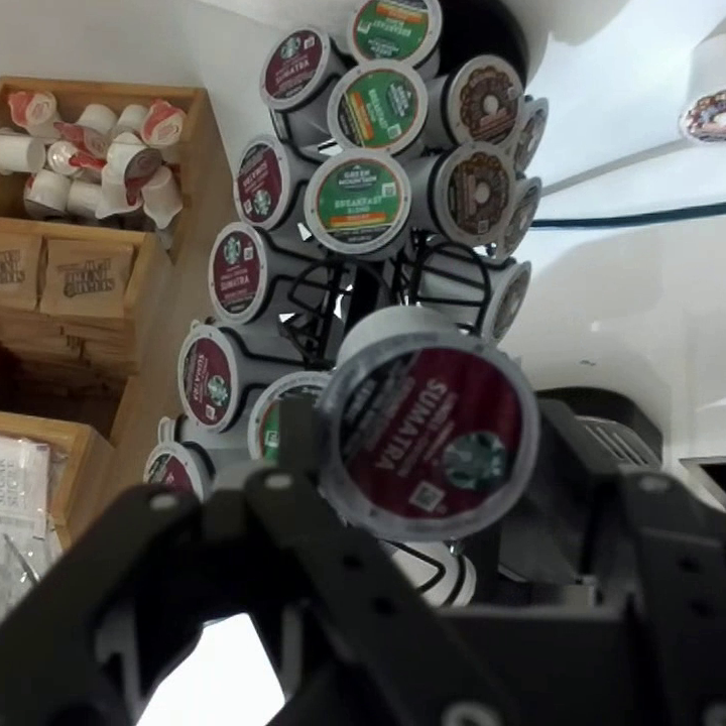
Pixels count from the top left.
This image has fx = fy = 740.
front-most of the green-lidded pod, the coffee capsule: the coffee capsule
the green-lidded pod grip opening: 2.0 in
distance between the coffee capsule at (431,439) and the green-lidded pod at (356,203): 8.3 in
